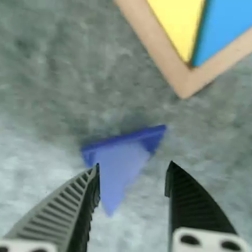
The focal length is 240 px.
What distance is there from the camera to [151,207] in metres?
0.161

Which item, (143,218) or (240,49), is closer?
(240,49)

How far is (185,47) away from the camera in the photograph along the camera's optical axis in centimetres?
11.4

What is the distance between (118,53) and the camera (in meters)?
0.115

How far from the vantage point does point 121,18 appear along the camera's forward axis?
10.8 cm

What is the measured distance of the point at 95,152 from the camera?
0.134 meters

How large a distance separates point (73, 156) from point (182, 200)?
6.9cm

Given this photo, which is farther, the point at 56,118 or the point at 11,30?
the point at 56,118

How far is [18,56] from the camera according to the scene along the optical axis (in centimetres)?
11.0

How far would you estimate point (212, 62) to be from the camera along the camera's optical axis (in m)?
0.118

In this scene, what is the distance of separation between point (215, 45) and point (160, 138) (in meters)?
0.056

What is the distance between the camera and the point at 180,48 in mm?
113

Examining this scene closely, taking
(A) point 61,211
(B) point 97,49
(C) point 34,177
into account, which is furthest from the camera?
(C) point 34,177

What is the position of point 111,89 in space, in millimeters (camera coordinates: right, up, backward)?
(-7, 19, -122)

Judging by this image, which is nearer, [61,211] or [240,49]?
[61,211]

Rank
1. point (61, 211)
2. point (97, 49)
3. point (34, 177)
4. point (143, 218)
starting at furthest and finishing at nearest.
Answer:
point (143, 218) → point (34, 177) → point (97, 49) → point (61, 211)

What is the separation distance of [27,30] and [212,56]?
3.42 inches

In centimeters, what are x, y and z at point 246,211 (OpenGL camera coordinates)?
(8.7, -6.2, -17.4)

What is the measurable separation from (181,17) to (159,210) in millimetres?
121

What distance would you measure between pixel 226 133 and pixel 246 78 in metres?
0.033

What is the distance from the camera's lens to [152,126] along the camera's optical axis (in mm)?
135

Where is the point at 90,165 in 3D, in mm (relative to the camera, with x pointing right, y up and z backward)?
(-21, -23, -137)

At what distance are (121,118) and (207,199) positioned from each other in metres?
0.060
